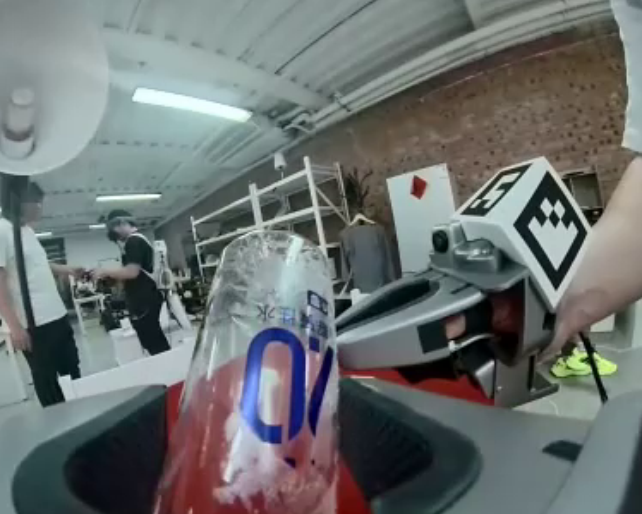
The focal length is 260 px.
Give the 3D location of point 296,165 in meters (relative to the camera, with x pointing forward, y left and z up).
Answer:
(3.641, 0.324, 1.318)

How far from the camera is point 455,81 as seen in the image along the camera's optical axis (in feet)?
7.508

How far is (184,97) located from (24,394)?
3.316 metres

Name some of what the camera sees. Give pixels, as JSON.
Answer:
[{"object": "bottle", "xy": [256, 458]}]

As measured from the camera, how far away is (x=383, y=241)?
2640 millimetres

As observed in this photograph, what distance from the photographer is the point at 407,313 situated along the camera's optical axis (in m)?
0.166

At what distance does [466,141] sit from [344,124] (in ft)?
4.711

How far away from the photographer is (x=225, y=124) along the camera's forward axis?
300.2cm

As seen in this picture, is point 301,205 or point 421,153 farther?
point 301,205

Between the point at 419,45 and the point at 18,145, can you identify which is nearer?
the point at 18,145

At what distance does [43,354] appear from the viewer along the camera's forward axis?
0.916 m

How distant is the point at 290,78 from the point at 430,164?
173.2 cm

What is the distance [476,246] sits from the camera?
173mm

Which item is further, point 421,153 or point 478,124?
point 421,153

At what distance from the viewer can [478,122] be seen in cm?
228.8

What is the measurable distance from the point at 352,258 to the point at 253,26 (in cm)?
231.4

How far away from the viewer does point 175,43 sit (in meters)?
1.505

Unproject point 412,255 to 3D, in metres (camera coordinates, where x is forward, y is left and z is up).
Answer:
(2.299, -0.801, 0.015)
